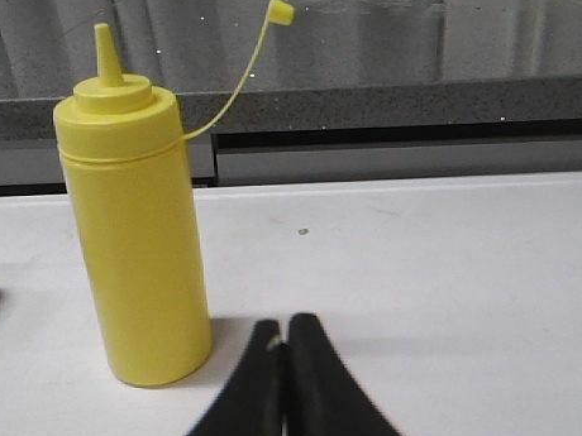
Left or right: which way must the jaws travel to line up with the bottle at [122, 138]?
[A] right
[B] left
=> B
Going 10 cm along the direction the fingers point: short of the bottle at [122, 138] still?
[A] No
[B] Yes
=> B
